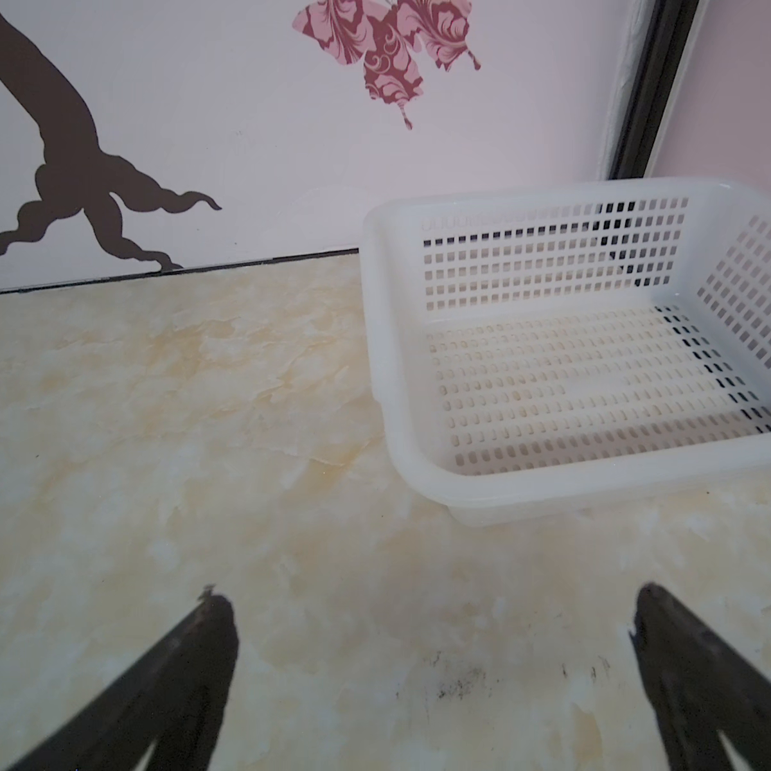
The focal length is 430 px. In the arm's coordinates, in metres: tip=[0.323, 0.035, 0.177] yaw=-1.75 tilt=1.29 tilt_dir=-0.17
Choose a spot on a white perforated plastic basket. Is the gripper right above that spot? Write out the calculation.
White perforated plastic basket: pixel (633, 338)
Where the gripper would land: (443, 750)
Offset right in the image ≈ 0.182 m
Offset up in the image ≈ 0.270 m
Image right, in the arm's axes = (cos(yaw), sin(yaw)) = (cos(-1.75), sin(-1.75)) = (-0.178, -0.984)
Image up, in the arm's axes = (-sin(yaw), cos(yaw)) = (0.984, -0.178)
Move = offset right · image right + offset up · image up = 0.182 · (-0.178, -0.984) + 0.270 · (0.984, -0.178) = (0.233, -0.227) m
Target = tip + move = (0.323, 0.035) + (0.233, -0.227) = (0.556, -0.192) m
Length of the move = √(0.233² + (-0.227)²) = 0.325 m
Lined up (within 0.02 m)? 0.325 ≥ 0.02, so no
